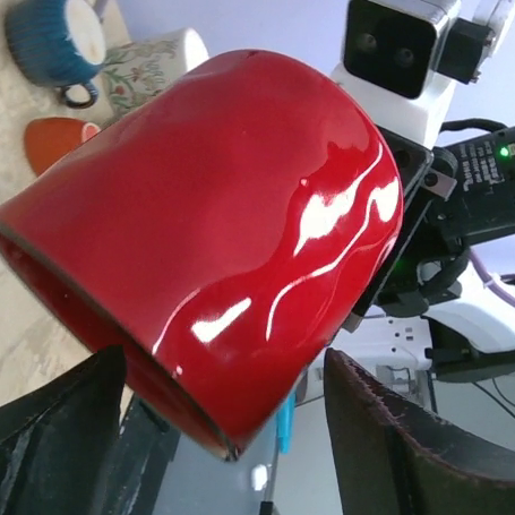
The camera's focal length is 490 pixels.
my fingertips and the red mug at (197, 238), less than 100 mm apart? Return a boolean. True
